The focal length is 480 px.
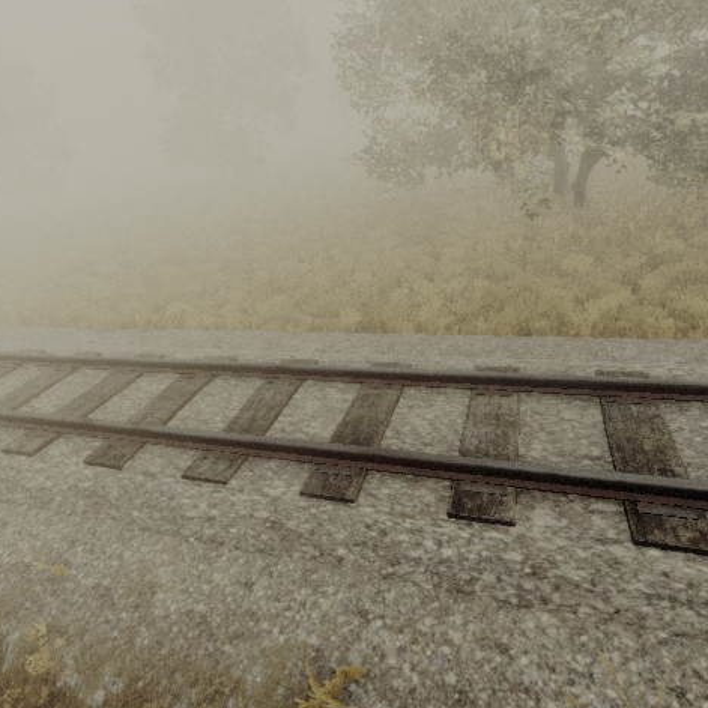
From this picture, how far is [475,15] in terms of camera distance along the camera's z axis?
10.5m

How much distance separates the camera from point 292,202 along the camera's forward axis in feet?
73.8

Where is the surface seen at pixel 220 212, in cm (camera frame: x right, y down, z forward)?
(-611, -650, 2136)

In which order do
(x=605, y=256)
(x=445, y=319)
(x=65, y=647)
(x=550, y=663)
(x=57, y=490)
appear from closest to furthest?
(x=550, y=663), (x=65, y=647), (x=57, y=490), (x=445, y=319), (x=605, y=256)

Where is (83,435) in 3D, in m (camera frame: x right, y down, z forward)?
(-3.40, 0.99, 6.12)

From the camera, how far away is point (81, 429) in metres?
6.19

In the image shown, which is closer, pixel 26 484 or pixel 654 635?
pixel 654 635

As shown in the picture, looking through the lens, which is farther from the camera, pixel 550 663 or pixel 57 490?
pixel 57 490

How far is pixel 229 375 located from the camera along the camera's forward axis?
6.99m

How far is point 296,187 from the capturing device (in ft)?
88.3

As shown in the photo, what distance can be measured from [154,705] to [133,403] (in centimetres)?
401

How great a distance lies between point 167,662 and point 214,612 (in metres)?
0.43

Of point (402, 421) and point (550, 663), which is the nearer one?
point (550, 663)

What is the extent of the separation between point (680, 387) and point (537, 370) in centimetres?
150

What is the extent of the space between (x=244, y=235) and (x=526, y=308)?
12774 millimetres

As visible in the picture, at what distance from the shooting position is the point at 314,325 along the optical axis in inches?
359

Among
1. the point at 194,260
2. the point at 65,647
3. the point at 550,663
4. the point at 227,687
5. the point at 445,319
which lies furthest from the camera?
the point at 194,260

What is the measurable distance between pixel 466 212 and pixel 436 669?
13.3m

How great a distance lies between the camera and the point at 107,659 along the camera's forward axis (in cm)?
390

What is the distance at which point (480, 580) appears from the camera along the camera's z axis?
3835mm

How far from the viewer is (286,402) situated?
6183 millimetres

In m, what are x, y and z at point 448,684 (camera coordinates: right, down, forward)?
(0.61, 2.12, 3.33)
